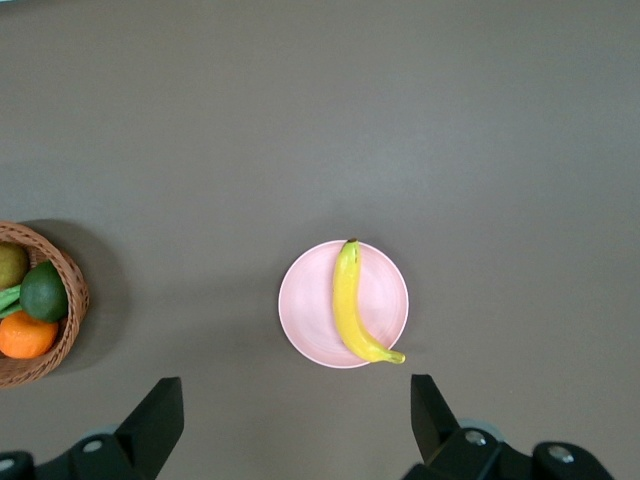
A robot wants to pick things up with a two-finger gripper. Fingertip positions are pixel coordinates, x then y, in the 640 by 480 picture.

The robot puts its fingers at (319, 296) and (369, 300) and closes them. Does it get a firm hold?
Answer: Yes

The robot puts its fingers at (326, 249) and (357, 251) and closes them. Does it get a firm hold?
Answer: No

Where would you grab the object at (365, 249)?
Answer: [[327, 297], [362, 297]]

